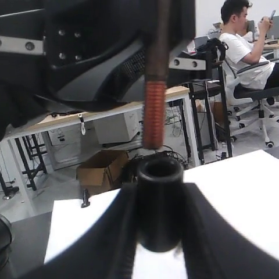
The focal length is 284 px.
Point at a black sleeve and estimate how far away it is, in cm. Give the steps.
Position in the image: (159, 203)
Edge pixels: (160, 154), (160, 252)
Apparent size = 252 - 154 = 98 px
True size ≈ 3.7 cm
Distance from the camera = focal length * true size / apparent size = 284 * 3.7 / 98 = 10.7 cm
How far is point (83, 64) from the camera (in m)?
0.13
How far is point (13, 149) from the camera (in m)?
1.83
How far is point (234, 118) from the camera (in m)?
3.19
